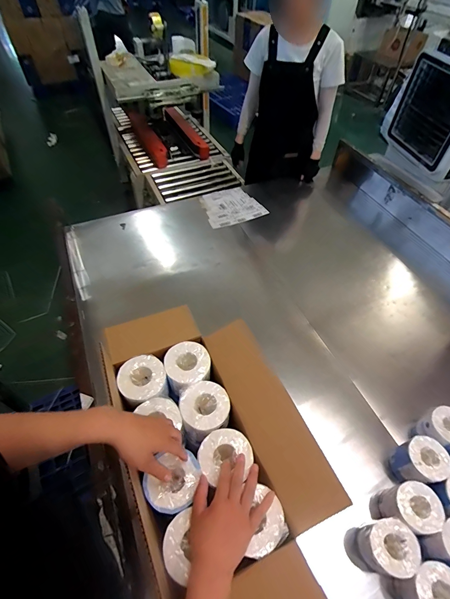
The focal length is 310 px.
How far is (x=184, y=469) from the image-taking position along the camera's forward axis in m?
0.55

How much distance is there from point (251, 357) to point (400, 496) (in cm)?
45.8

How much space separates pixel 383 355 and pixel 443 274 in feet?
1.88

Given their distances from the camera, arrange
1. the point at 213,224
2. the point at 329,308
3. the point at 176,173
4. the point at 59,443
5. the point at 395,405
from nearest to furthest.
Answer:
the point at 59,443, the point at 395,405, the point at 329,308, the point at 213,224, the point at 176,173

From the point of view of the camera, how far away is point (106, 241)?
154.9 cm

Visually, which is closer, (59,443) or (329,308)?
(59,443)

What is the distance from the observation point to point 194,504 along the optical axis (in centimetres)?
49.9

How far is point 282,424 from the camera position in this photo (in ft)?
2.30

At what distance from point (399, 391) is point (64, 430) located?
1023mm

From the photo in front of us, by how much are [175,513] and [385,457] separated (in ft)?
2.25

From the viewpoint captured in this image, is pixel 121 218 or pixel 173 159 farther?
pixel 173 159

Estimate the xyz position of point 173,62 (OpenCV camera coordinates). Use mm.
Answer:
(-350, -1605, 2122)

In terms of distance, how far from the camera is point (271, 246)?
1987 millimetres

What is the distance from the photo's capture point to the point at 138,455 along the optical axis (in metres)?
0.44

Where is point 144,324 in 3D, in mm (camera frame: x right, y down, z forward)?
(-193, 59, 751)

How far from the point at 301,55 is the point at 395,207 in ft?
2.87

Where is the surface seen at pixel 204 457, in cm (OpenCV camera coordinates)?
(-3.7, 28.3, 55.9)

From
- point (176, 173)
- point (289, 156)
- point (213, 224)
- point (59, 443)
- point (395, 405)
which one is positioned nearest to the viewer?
point (59, 443)

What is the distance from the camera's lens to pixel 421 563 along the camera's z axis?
0.65 m

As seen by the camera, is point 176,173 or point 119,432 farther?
point 176,173

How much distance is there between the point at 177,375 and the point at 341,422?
23.09 inches

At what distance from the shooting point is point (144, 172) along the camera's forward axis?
223.9 cm

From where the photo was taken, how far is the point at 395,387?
1.05 metres
